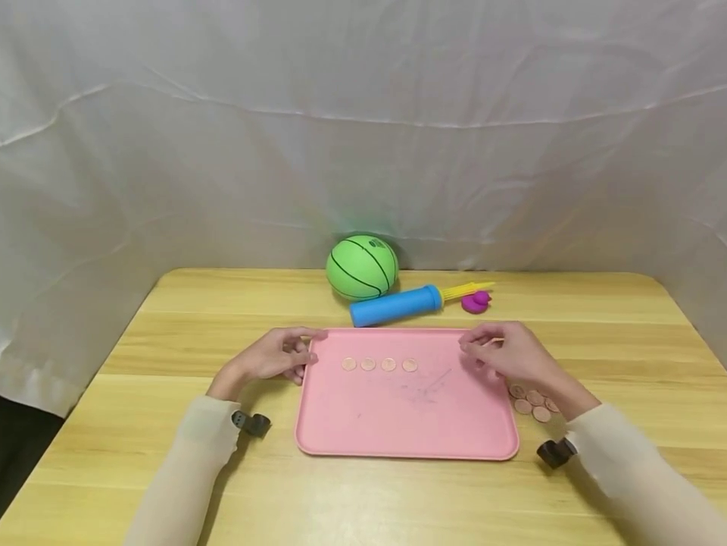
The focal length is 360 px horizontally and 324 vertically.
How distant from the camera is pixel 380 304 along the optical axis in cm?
64.7

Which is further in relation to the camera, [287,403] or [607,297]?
[607,297]

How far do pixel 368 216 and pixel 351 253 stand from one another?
3.27 inches

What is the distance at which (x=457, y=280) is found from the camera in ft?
2.38

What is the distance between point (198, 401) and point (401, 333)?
33.9 cm

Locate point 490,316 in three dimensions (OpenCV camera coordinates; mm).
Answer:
(236, 88, 667)

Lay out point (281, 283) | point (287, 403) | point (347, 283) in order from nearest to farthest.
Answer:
point (287, 403) < point (347, 283) < point (281, 283)

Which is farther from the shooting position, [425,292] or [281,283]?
[281,283]

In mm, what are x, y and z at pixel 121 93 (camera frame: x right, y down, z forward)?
(-314, -256, 468)

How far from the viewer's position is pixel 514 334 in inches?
19.36

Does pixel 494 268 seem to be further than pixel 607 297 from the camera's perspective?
Yes

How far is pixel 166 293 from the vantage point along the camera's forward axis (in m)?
0.73

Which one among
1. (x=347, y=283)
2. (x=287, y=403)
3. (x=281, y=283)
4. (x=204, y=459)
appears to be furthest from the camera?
(x=281, y=283)

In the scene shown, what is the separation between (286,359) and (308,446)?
136 mm

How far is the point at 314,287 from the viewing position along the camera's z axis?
727mm

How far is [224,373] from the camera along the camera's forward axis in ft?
1.63

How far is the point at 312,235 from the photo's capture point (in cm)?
69.7

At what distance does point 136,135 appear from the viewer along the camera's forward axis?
0.50 metres

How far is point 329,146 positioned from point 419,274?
358 millimetres

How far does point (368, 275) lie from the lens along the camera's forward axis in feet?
2.03

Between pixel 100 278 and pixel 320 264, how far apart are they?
0.39 meters

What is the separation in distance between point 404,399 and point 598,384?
0.31 m

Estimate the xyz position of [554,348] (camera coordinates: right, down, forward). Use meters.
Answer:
(0.328, 0.143, 0.619)
